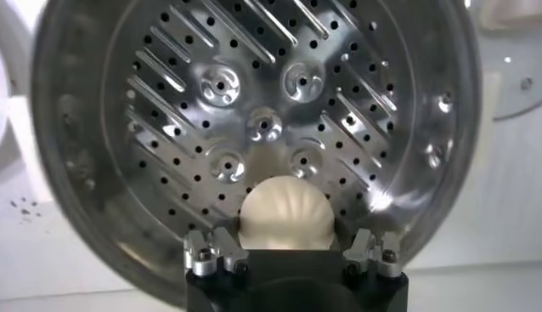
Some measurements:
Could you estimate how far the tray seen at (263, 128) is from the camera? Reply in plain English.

In camera coordinates, the tray seen at (263, 128) has a depth of 26 centimetres.

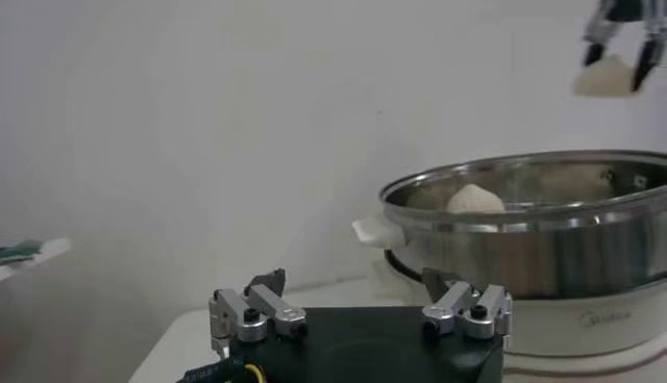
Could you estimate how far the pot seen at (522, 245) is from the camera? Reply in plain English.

In camera coordinates, the pot seen at (522, 245) has a depth of 26 centimetres.

